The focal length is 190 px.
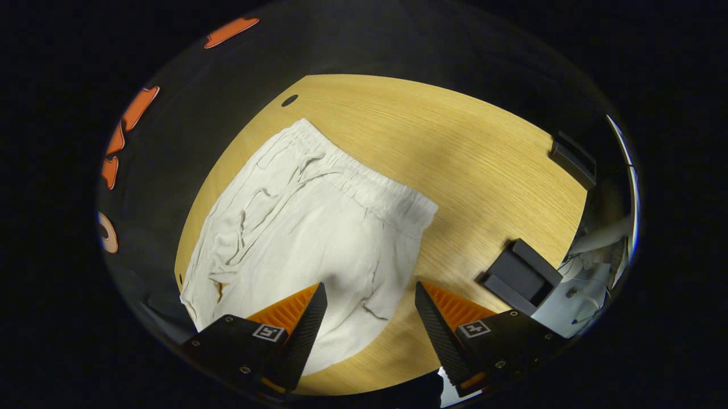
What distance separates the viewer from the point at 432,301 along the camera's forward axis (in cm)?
10.4

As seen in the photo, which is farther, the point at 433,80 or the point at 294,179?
the point at 433,80

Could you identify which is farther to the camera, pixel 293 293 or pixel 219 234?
pixel 219 234

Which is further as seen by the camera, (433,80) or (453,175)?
(433,80)

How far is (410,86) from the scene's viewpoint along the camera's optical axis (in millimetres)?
240

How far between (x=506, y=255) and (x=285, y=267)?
9.01 inches

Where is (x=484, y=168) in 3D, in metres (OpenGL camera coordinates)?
(0.126, 0.049, -0.159)

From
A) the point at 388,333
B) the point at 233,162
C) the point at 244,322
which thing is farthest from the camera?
the point at 233,162

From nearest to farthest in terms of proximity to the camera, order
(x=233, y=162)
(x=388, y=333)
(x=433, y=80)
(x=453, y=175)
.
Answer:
(x=388, y=333) < (x=453, y=175) < (x=233, y=162) < (x=433, y=80)

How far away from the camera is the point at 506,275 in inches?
4.49

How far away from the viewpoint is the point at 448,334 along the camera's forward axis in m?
0.065

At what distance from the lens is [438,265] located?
5.79 inches

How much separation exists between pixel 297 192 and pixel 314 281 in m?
0.129

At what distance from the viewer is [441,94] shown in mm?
213

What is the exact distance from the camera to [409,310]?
13.9 cm

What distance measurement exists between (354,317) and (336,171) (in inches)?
7.36

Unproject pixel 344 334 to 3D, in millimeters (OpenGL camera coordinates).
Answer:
(-21, -141, -139)

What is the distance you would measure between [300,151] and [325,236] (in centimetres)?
16.3

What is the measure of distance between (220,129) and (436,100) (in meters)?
0.578

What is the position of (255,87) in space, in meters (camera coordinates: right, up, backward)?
(-0.325, 0.409, -0.346)

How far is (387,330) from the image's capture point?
0.137 m

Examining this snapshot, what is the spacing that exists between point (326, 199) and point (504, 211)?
0.626 feet

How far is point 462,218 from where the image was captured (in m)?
0.153
